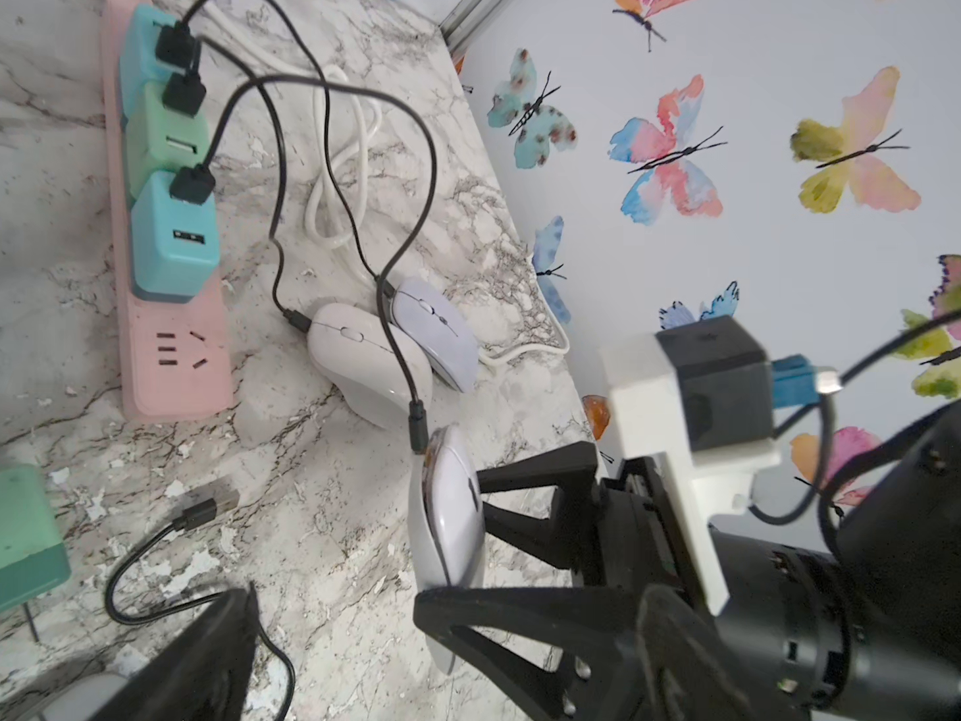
Would the hand remain short of the pink power strip following a 10 in forward move along its axis? Yes or no?
Answer:
no
Would the hand remain short of the white mouse at [444, 498] following a 4 in forward move along its axis? Yes or no?
Answer:
no
Does the end effector have to travel left to line up with the pink power strip? Yes or no?
Answer:
yes
